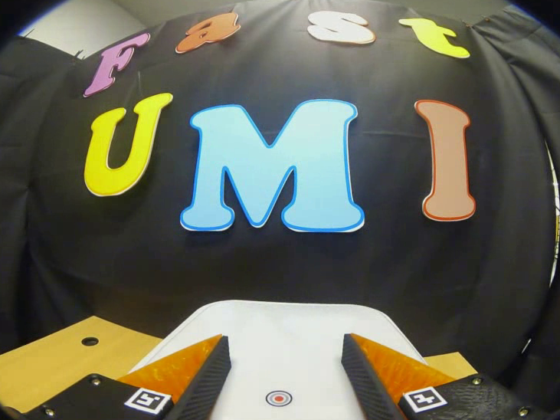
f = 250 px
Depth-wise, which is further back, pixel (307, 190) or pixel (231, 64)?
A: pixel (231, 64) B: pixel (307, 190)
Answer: A
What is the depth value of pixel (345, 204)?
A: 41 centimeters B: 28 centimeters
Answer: A
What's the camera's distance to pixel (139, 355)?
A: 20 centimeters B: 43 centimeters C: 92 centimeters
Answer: B
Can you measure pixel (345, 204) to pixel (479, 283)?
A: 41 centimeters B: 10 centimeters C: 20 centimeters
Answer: A
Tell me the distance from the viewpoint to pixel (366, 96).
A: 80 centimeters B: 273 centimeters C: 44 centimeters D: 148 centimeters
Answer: C
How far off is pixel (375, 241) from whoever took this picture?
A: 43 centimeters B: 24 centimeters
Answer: A
